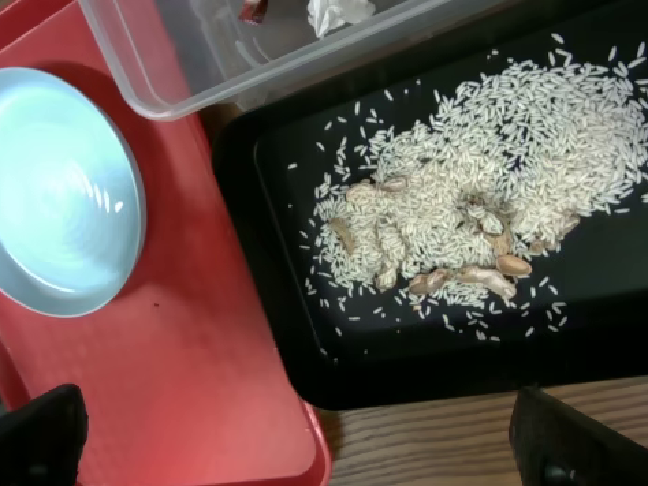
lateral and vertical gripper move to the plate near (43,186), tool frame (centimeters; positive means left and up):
19.9, -2.9
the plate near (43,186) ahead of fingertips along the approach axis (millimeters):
255
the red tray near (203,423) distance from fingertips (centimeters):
29.9
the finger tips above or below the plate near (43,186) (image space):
below
